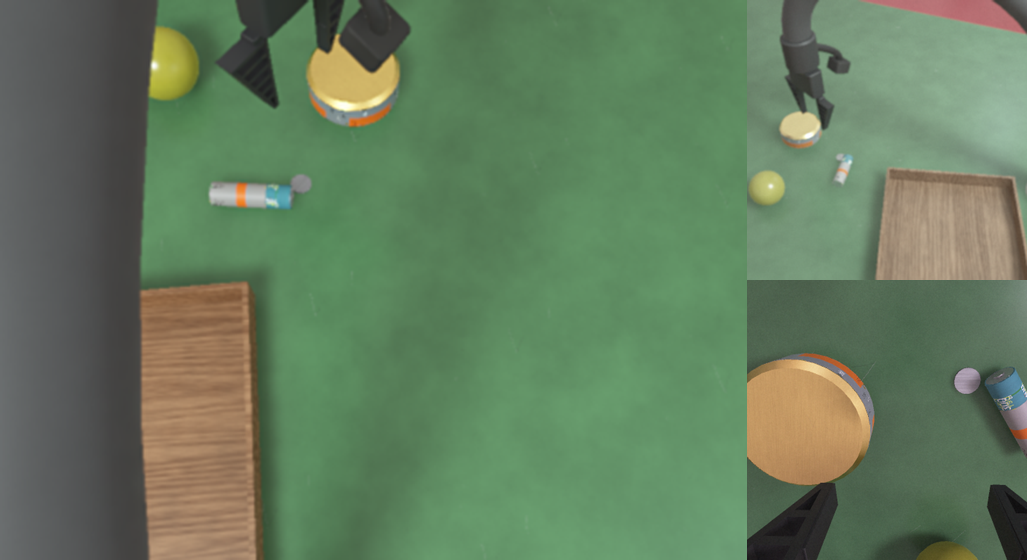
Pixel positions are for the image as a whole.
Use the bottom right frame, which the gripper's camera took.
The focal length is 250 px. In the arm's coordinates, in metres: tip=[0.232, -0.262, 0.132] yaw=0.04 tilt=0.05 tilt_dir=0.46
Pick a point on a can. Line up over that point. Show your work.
Can: at (802, 418)
Spot straight below the gripper: (906, 413)
Offset right in the image ≈ -0.063 m
Offset up in the image ≈ 0.012 m
Image right, in the arm's axes = (cos(yaw), sin(yaw)) = (cos(0.04), sin(0.04)) = (0.999, 0.040)
Image up, in the arm's axes = (-sin(yaw), cos(yaw)) = (-0.040, 0.999)
Move = offset right · image right + offset up · image up = -0.063 · (0.999, 0.040) + 0.012 · (-0.040, 0.999) = (-0.063, 0.009) m
Target = tip + move = (0.232, -0.262) + (-0.063, 0.009) = (0.169, -0.253) m
Length of the move = √((-0.063)² + 0.009²) = 0.064 m
Lined up before moving (within 0.02 m)? 0.064 ≥ 0.02, so no
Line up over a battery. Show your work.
Battery: at (1020, 414)
Spot straight below the gripper: (906, 413)
Offset right in the image ≈ 0.074 m
Offset up in the image ≈ 0.006 m
Image right, in the arm's axes = (cos(yaw), sin(yaw)) = (cos(0.04), sin(0.04)) = (0.999, 0.040)
Image up, in the arm's axes = (-sin(yaw), cos(yaw)) = (-0.040, 0.999)
Move = offset right · image right + offset up · image up = 0.074 · (0.999, 0.040) + 0.006 · (-0.040, 0.999) = (0.074, 0.009) m
Target = tip + move = (0.232, -0.262) + (0.074, 0.009) = (0.306, -0.253) m
Length of the move = √(0.074² + 0.009²) = 0.075 m
Lined up before moving (within 0.02 m)? 0.075 ≥ 0.02, so no
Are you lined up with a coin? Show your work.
Coin: at (966, 380)
Spot straight below the gripper: (906, 413)
Offset right in the image ≈ 0.042 m
Offset up in the image ≈ 0.025 m
Image right, in the arm's axes = (cos(yaw), sin(yaw)) = (cos(0.04), sin(0.04)) = (0.999, 0.040)
Image up, in the arm's axes = (-sin(yaw), cos(yaw)) = (-0.040, 0.999)
Move = offset right · image right + offset up · image up = 0.042 · (0.999, 0.040) + 0.025 · (-0.040, 0.999) = (0.041, 0.027) m
Target = tip + move = (0.232, -0.262) + (0.041, 0.027) = (0.273, -0.235) m
Length of the move = √(0.041² + 0.027²) = 0.049 m
Lined up (within 0.02 m)? 0.049 ≥ 0.02, so no
